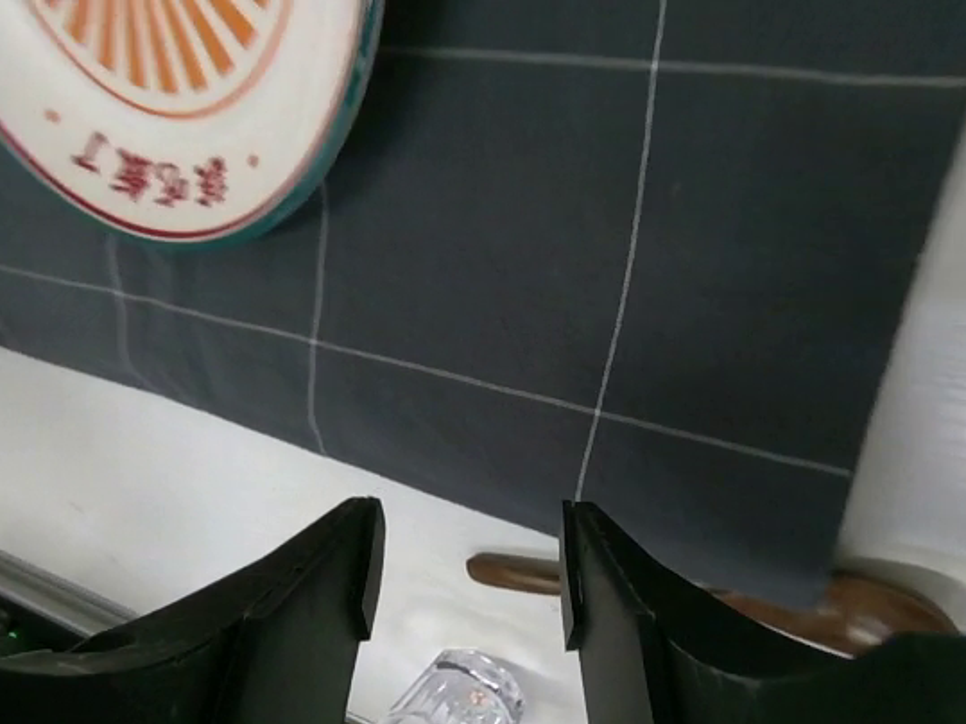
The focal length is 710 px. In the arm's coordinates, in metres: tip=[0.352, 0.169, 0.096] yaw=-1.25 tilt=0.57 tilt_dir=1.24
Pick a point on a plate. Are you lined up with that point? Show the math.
Plate: at (187, 120)
Where the gripper would land: (591, 378)
Offset right in the picture ~ -0.138 m
Offset up in the picture ~ 0.064 m
Picture right, in the arm's axes = (cos(yaw), sin(yaw)) = (cos(-1.25), sin(-1.25)) = (0.315, -0.949)
Picture up, in the arm's axes = (-sin(yaw), cos(yaw)) = (0.949, 0.315)
Move = offset right * picture right + offset up * picture up = -0.138 * (0.315, -0.949) + 0.064 * (0.949, 0.315) = (0.017, 0.151) m
Goal = tip + move = (0.352, 0.169) + (0.017, 0.151) = (0.369, 0.320) m
Length of the move = sqrt(0.017**2 + 0.151**2) = 0.152 m
Lined up (within 0.02 m)? 0.152 >= 0.02, so no
